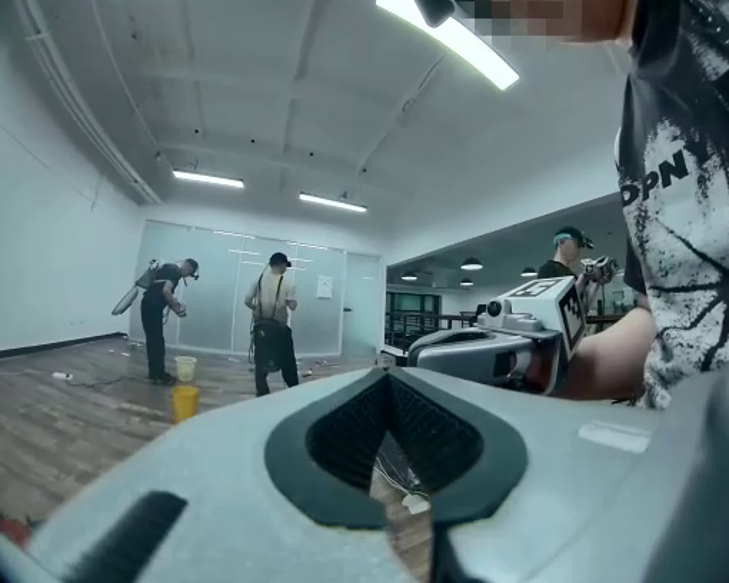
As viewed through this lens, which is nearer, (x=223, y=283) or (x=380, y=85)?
(x=380, y=85)

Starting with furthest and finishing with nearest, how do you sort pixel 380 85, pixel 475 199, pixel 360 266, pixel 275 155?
pixel 360 266, pixel 275 155, pixel 475 199, pixel 380 85

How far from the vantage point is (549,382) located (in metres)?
0.134

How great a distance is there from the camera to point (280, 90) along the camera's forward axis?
2129mm

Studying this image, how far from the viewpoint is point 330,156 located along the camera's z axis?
137.60 inches

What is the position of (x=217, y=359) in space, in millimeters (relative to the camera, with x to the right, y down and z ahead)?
(-2476, 1192, 3308)

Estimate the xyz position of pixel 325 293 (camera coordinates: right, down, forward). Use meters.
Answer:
(-0.855, 0.053, 4.699)

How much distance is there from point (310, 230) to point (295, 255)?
0.673 metres

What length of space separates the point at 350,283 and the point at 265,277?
2795 millimetres

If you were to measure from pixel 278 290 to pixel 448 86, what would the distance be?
3249 mm

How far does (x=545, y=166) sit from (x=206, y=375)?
16.721ft

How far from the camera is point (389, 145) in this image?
3102 millimetres

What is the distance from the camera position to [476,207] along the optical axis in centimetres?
294.3

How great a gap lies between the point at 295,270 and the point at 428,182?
3.329m

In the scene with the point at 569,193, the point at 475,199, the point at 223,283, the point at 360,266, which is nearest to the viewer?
the point at 569,193

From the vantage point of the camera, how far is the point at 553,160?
1.771 metres

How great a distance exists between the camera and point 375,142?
9.841 feet

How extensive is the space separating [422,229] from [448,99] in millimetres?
2436

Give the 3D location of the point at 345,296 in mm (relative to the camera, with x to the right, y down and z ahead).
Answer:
(-434, 116, 4884)

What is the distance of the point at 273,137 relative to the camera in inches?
119.24

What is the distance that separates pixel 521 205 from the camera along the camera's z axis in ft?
7.493

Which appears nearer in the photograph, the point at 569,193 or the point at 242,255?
the point at 569,193

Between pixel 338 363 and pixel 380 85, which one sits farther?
pixel 338 363
